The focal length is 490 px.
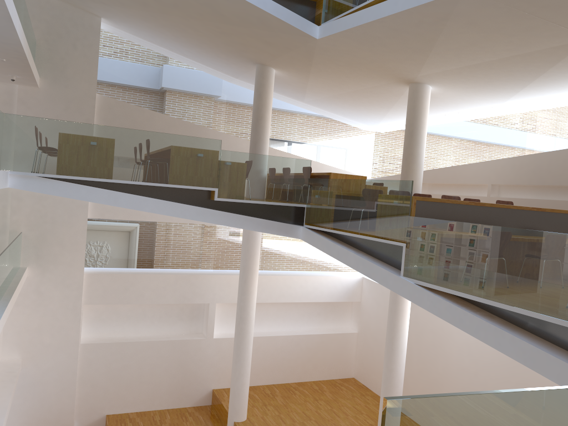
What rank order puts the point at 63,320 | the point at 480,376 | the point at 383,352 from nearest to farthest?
the point at 480,376, the point at 63,320, the point at 383,352

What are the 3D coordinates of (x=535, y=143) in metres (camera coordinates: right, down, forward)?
(4.78, -1.32, 9.34)

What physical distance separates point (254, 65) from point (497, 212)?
645cm

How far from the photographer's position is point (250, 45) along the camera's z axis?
9711 mm

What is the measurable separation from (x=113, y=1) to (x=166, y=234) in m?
5.36

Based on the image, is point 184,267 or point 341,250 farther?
point 184,267

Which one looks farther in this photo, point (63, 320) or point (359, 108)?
point (359, 108)

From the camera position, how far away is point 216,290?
41.3 ft

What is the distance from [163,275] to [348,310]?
5.71m

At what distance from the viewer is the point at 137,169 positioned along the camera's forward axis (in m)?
7.33

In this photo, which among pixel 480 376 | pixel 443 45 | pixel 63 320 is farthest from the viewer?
pixel 63 320

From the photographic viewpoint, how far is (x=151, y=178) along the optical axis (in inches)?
292

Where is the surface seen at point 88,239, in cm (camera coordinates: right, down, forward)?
(-458, 62, 1153)

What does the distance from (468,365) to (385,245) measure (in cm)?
507

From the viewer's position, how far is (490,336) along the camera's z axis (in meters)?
4.99

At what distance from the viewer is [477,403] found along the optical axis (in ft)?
6.08

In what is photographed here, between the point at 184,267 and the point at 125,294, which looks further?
the point at 184,267

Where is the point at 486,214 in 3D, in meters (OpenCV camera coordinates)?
(2.77, 0.02, 6.72)

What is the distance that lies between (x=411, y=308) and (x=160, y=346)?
628 centimetres

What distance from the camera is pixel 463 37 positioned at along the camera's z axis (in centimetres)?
694

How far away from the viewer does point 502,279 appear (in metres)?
4.95

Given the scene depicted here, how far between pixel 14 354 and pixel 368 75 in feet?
31.5

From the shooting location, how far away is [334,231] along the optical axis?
25.1ft
